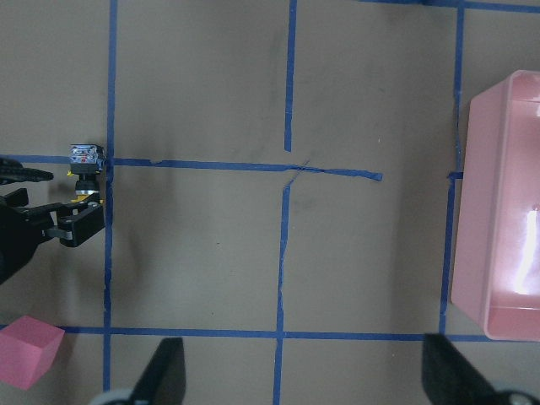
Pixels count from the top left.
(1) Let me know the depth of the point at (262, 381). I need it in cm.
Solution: 56.4 cm
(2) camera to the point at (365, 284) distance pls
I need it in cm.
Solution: 56.1 cm
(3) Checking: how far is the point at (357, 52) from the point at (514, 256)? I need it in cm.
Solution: 36.7 cm
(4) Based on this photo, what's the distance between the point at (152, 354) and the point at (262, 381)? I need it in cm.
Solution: 16.3 cm
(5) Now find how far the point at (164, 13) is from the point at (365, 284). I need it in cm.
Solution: 46.7 cm
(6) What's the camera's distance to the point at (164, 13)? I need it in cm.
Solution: 52.7 cm
